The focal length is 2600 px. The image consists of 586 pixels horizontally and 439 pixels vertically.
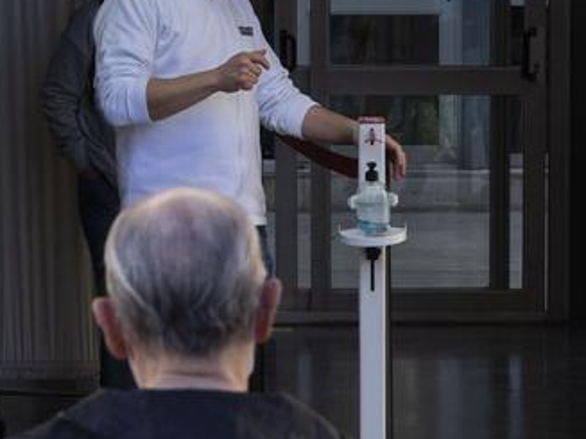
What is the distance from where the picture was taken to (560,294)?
11.6 metres

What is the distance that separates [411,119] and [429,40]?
0.36m

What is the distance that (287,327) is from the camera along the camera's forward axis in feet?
37.5

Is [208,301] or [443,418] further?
[443,418]

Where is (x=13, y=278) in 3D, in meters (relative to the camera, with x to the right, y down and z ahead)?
(-0.91, 0.19, 8.53)

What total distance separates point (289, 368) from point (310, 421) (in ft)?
25.4

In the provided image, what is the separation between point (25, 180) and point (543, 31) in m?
3.56

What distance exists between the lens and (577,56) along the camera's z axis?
1138cm

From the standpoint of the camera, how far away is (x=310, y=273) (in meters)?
11.4

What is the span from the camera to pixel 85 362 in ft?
28.2

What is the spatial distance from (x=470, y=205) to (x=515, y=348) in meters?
0.77

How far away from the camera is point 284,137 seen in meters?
6.88

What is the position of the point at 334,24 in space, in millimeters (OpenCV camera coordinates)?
(178, -838, 11205)

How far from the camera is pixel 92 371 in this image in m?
8.63

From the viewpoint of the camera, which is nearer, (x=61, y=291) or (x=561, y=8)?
(x=61, y=291)

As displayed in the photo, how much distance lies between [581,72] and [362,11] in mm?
1014

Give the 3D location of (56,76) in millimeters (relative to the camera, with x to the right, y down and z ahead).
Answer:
(-712, -431, 7880)

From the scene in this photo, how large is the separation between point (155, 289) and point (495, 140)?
885 centimetres

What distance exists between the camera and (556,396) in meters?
9.87

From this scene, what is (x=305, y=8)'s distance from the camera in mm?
11187

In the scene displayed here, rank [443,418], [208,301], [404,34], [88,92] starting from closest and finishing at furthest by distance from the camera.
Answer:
[208,301]
[88,92]
[443,418]
[404,34]

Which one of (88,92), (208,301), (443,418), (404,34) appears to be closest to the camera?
(208,301)
